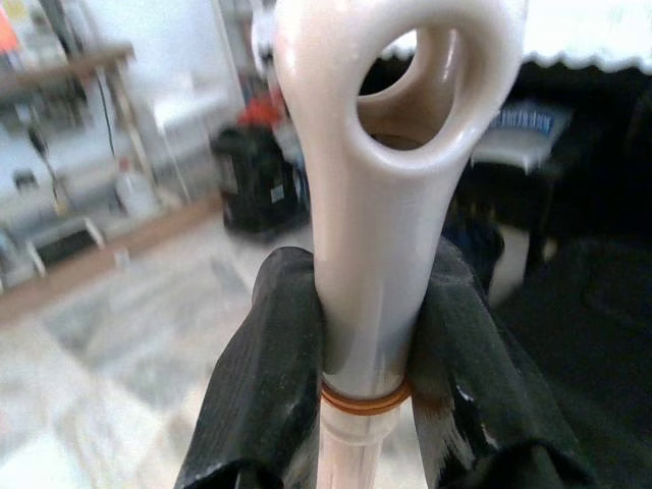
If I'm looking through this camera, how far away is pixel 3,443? 1.059 m.
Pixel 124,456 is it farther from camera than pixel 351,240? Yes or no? Yes.
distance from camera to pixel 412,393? 0.087 m.
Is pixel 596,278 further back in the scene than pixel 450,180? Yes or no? Yes.
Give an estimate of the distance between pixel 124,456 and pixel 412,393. 1.138 m.
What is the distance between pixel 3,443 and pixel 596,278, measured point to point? 1.504 m.
